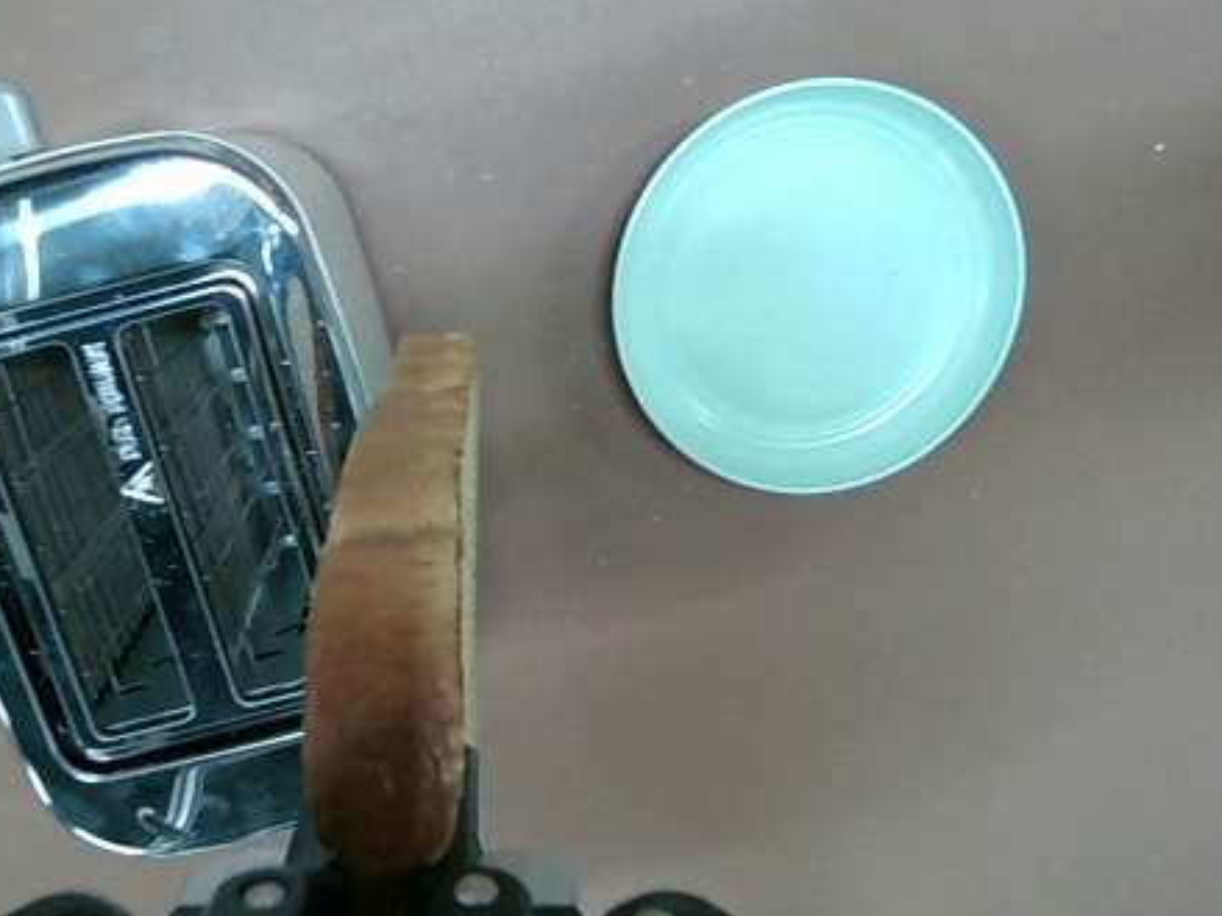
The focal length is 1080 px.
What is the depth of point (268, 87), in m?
0.50
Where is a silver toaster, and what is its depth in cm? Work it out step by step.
Pixel: (123, 338)
Edge pixels: (34, 784), (164, 131)
Size in pixels = sqrt((164 - 34)**2 + (784 - 131)**2) = 666 px
Actual size ~ 22.6 cm
Distance = focal length * actual size / size in pixels = 1080 * 22.6 / 666 = 36.6 cm
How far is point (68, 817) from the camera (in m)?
0.38
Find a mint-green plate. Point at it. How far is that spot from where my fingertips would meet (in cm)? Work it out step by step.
Where the fingertips would meet: pixel (394, 806), depth ~ 16.4 cm
Mint-green plate: pixel (822, 254), depth ~ 52.4 cm
Ahead = object depth - fingertip depth = 52.4 - 16.4 = 36.0 cm
Right of the fingertips ~ 18.6 cm
Down from the fingertips ~ -13.2 cm
Straight-line distance = sqrt(ahead**2 + right**2 + down**2) = sqrt(36.0**2 + 18.6**2 + (-13.2)**2) = 42.6 cm
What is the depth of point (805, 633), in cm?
57.8
